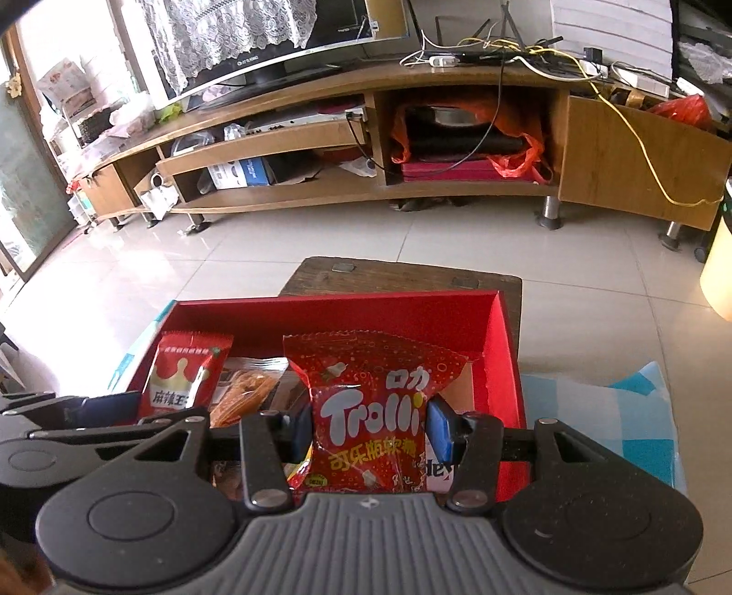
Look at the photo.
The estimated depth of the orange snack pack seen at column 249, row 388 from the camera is 8.7 inches.
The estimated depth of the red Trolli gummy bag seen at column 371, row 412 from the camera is 4.8 inches.
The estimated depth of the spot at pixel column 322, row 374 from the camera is 4.9 inches.
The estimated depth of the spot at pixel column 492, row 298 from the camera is 9.0 inches.
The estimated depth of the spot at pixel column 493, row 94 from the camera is 22.8 inches.
